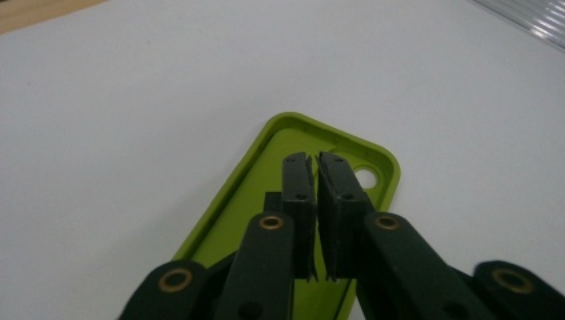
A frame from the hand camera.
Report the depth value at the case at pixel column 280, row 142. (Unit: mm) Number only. 171
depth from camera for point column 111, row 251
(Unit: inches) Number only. 5.4
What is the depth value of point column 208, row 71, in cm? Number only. 20.3
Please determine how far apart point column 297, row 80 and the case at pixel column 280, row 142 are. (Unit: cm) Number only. 5.3
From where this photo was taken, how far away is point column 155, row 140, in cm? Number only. 17.2
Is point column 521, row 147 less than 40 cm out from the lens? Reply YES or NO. YES
